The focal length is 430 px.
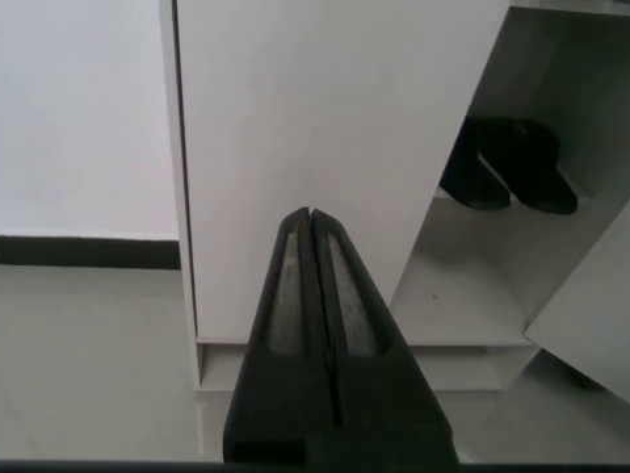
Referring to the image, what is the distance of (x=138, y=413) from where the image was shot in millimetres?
681

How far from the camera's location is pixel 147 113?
0.689 m

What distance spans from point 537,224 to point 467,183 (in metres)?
0.235

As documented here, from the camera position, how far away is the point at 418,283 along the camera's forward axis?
78.9cm

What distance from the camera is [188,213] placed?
1.492 ft

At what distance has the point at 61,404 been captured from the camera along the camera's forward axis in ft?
2.192

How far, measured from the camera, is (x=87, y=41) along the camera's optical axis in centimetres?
60.8

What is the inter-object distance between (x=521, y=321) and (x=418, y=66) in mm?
536

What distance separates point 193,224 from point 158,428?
403mm

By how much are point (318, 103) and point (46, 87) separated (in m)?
0.504

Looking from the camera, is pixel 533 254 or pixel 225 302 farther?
pixel 533 254

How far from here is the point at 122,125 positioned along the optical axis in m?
0.696

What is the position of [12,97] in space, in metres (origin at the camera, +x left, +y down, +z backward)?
(0.485, -0.223, -0.641)

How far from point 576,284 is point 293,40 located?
53.2cm

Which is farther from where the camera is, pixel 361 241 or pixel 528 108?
pixel 528 108

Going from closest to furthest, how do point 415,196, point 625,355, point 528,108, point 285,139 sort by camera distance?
1. point 285,139
2. point 415,196
3. point 625,355
4. point 528,108

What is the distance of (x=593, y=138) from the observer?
25.06 inches

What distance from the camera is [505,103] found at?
769 mm

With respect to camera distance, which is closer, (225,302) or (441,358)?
(225,302)

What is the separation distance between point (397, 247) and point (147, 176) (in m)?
0.481

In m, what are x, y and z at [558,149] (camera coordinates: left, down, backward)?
(-0.353, -0.127, -0.661)

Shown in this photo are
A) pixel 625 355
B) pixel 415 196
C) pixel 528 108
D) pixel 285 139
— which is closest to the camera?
pixel 285 139

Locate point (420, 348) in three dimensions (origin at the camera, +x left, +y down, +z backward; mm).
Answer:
(-198, 215, -836)
